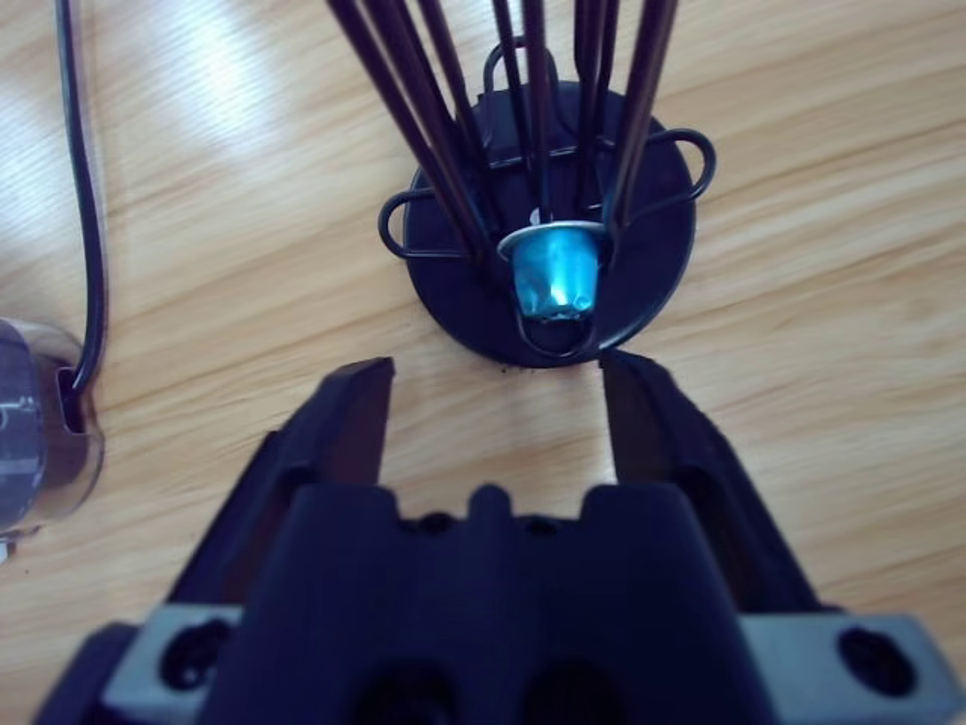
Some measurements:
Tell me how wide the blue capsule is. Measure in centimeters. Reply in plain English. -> About 3 cm.
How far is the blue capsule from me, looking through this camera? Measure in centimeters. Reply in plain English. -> I'd estimate 14 cm.
